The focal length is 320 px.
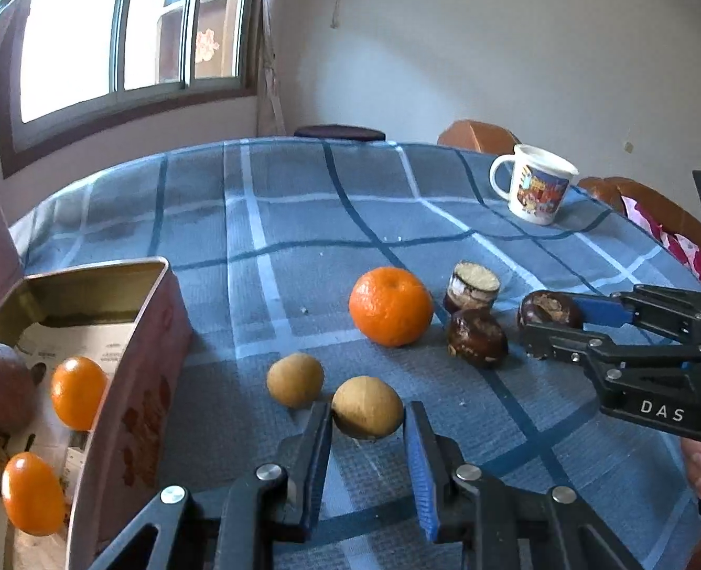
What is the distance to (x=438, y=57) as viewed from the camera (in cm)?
189.1

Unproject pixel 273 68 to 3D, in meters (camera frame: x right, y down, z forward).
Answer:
(-0.577, -1.625, 1.956)

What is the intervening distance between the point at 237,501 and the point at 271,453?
6.6 cm

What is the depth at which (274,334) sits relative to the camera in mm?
182

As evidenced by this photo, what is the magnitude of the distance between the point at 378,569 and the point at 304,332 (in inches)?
5.20

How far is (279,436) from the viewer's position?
12.9 centimetres

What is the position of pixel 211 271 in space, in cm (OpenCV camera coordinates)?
(-10.7, -1.2, 23.3)

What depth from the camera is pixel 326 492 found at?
0.11 meters

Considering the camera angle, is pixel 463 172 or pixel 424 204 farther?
pixel 463 172

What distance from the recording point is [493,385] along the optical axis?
0.530 feet

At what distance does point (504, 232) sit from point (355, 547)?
0.35 m

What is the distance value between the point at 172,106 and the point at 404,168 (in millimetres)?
1478

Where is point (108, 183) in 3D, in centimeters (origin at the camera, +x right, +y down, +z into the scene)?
(-29.4, -13.5, 29.7)

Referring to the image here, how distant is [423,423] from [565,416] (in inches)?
4.47

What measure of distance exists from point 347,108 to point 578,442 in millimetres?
2611

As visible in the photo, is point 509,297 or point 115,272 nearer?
point 115,272

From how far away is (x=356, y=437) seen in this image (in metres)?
0.11

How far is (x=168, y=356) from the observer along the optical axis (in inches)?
5.50

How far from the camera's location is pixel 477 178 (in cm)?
44.2

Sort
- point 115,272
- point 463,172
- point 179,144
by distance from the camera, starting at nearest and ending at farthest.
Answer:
point 115,272, point 463,172, point 179,144

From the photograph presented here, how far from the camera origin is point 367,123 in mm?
2314

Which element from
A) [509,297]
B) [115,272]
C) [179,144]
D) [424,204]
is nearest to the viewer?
[115,272]

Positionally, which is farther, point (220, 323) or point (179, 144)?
point (179, 144)
